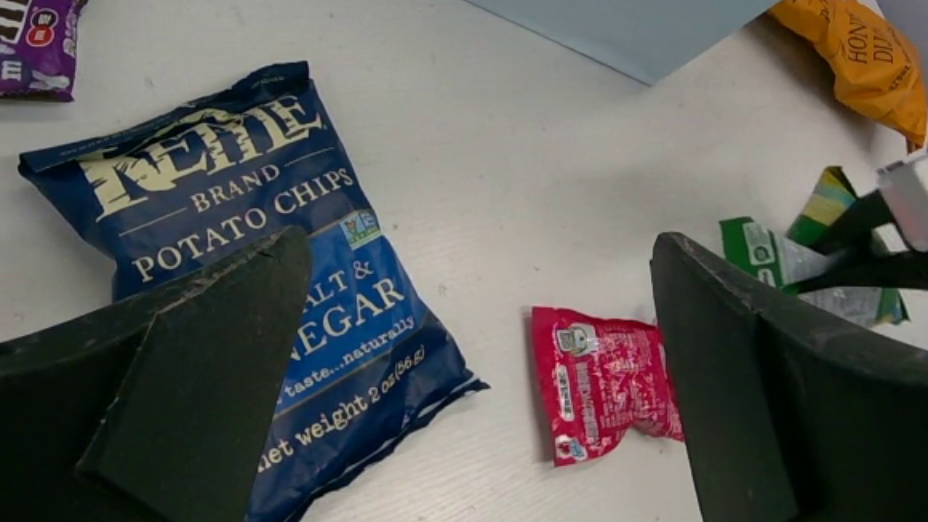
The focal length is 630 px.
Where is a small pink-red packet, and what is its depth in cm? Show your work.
Position in the image: (605, 385)
Endpoints: (592, 317), (618, 442)
Apparent size = sqrt((618 - 592)^2 + (442 - 317)^2) = 128 px
Physical size ≈ 7.4 cm
Distance = focal length * physical size / apparent size = 630 * 7.4 / 128 = 36.4 cm
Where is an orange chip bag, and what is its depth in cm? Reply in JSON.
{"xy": [872, 60], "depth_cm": 58.7}
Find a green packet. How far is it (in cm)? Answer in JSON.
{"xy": [780, 260], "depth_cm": 39.4}
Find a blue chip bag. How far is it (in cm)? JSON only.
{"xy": [172, 192], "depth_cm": 27.4}
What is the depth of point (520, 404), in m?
0.361
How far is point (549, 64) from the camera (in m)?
0.460
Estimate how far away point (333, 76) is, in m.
0.375
